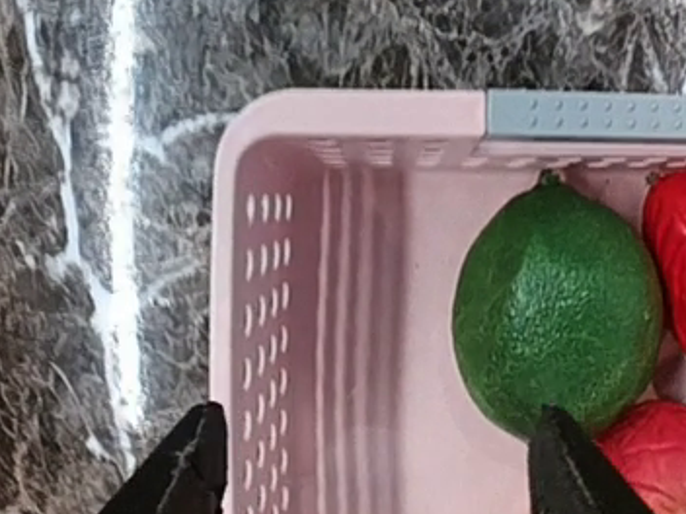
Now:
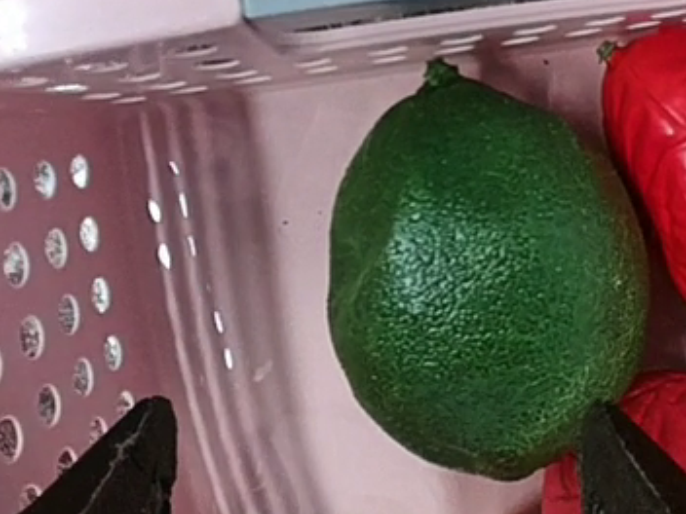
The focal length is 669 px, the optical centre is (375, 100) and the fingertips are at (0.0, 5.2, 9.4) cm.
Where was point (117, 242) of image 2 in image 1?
[298, 260]
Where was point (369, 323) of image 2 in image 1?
[498, 322]
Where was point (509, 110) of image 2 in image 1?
[592, 206]
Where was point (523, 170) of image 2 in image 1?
[600, 241]
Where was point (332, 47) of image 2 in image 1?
[495, 152]
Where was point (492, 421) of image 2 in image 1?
[563, 392]
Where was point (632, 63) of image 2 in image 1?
[667, 187]
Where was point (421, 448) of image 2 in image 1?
[512, 413]
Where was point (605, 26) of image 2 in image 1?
[653, 162]
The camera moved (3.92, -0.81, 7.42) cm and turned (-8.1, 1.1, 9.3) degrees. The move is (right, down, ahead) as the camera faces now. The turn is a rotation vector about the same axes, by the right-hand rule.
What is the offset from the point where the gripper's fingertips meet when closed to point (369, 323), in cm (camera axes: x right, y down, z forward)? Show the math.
Match in image 1: (498, 322)
Lens distortion: too large to triangulate
Estimated depth ≈ 11.3 cm
Right of the camera = (x - centre x) × depth / focal length = (369 - 375) × 11.3 / 669 = -0.1 cm
Down from the camera = (y - centre y) × depth / focal length = (323 - 100) × 11.3 / 669 = 3.8 cm
From the fingertips = (right, down, depth) - fingertips = (-0.1, 3.8, 11.3) - (0.0, 5.2, 9.4) = (-0.1, -1.4, 1.9) cm
Between the fingers? no
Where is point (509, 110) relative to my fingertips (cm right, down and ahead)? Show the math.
Match in image 1: (592, 206)
Lens distortion: too large to triangulate
Estimated depth ≈ 12.3 cm
Right of the camera = (x - centre x) × depth / focal length = (509 - 375) × 12.3 / 669 = 2.5 cm
Down from the camera = (y - centre y) × depth / focal length = (110 - 100) × 12.3 / 669 = 0.2 cm
From the fingertips = (right, down, depth) - fingertips = (2.5, 0.2, 12.3) - (0.0, 5.2, 9.4) = (2.5, -5.0, 2.9) cm
Between the fingers? no
